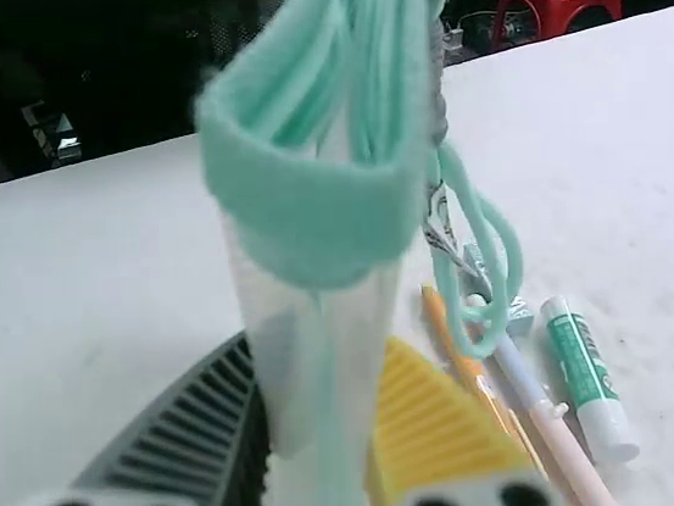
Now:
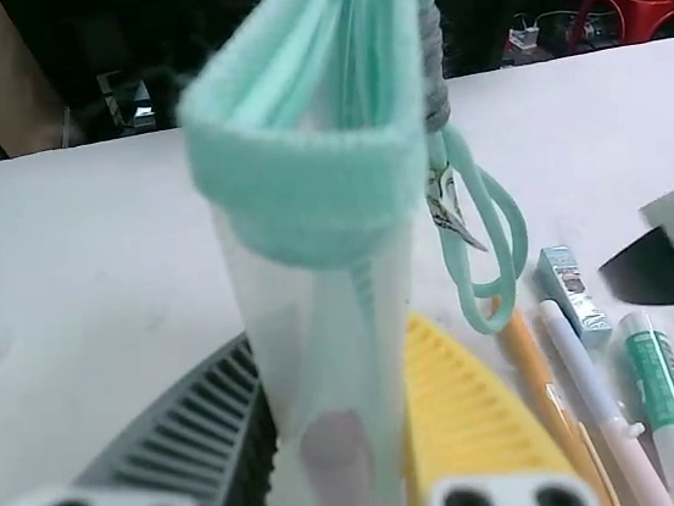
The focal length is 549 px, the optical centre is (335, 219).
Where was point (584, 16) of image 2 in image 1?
[503, 15]
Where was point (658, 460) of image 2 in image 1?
[583, 436]
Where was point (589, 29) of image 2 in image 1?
[509, 27]
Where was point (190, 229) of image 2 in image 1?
[122, 262]
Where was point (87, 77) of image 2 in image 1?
[9, 111]
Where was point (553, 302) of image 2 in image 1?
[479, 296]
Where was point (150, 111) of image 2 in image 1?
[75, 142]
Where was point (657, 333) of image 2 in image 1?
[574, 315]
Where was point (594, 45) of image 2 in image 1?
[515, 42]
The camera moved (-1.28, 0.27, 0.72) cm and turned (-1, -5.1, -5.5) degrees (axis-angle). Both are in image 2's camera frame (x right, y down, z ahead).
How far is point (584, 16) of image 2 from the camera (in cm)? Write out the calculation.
In image 1: (503, 15)
Lens distortion: small
Corrected for the turn = (503, 15) rotated by (1, 5.1, 5.5) degrees = (580, 17)
Shift in x = 580 - 584 = -4 px, too small to triangulate
Depth ≈ 173.1 cm
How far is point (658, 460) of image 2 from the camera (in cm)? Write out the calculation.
In image 1: (583, 436)
Lens distortion: small
Corrected for the turn = (583, 436) rotated by (1, 5.1, 5.5) degrees = (619, 460)
Shift in x = 619 - 658 = -39 px
Pixels from centre = 619 - 335 = 284 px
Depth = (focal length * move right - pixels from centre * move ahead) / shift = (549 * (-1.28) - 284 * 0.72) / (-39) = (-702.72 - 204.48) / (-39) = -907.2 / (-39) = 23.3 cm
